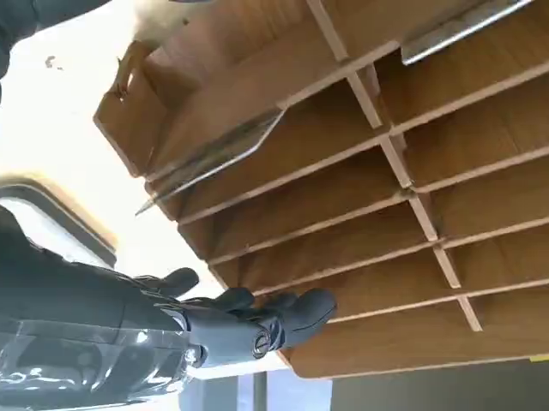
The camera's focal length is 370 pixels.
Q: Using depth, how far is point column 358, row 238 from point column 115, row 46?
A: Approx. 7.2 inches
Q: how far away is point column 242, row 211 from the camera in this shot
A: Approx. 8.1 inches
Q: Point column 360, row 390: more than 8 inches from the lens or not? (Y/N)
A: Y
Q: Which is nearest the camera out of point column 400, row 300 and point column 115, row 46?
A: Point column 400, row 300
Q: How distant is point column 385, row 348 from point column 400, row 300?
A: Approx. 1.3 inches
